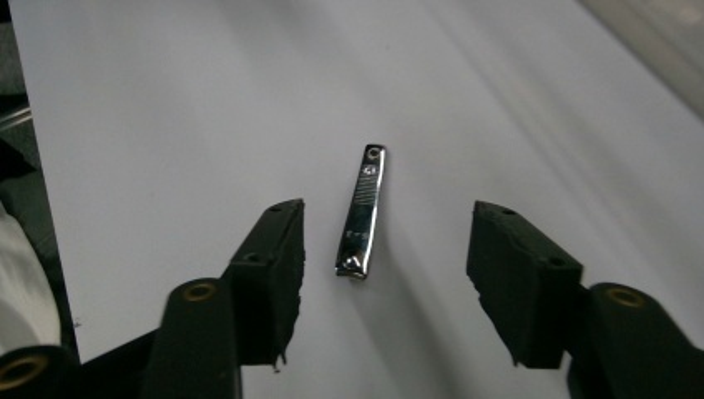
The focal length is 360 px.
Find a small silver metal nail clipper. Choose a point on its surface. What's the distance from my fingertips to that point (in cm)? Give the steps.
Where the fingertips would meet: at (380, 220), depth ≈ 11.2 cm
Small silver metal nail clipper: at (362, 210), depth ≈ 14.3 cm
Forward = object depth - fingertip depth = 14.3 - 11.2 = 3.1 cm
Right of the fingertips ≈ -0.4 cm
Down from the fingertips ≈ -0.2 cm
Straight-line distance = sqrt(forward^2 + right^2 + down^2) = sqrt(3.1^2 + (-0.4)^2 + (-0.2)^2) = 3.1 cm
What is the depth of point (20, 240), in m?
0.239
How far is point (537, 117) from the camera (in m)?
0.157
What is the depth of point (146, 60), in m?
0.194
